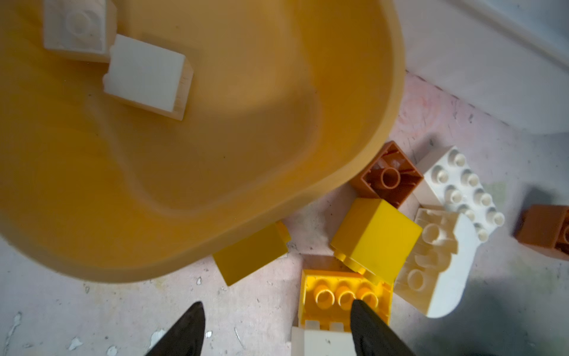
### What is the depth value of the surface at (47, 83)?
about 11 centimeters

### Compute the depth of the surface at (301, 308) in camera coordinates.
about 13 centimeters

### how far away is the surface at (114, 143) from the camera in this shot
about 13 centimeters

